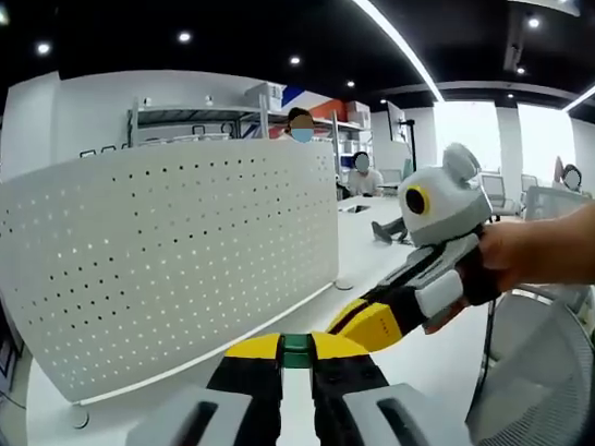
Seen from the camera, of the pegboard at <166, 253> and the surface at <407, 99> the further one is the surface at <407, 99>.
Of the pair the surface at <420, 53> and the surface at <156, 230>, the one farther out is the surface at <420, 53>.
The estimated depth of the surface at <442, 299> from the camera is 0.4 ft.
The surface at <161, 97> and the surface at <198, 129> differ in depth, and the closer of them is the surface at <161, 97>.
